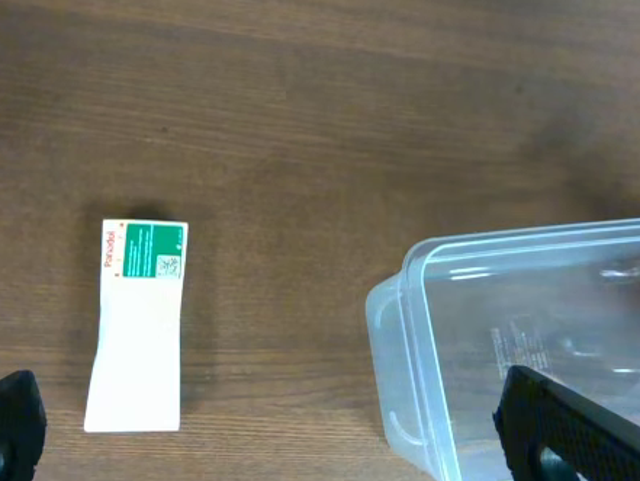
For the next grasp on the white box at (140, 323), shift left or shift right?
left
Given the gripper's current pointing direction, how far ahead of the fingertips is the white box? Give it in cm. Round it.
~15 centimetres
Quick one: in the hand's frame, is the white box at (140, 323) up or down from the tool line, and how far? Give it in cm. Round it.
10 centimetres down
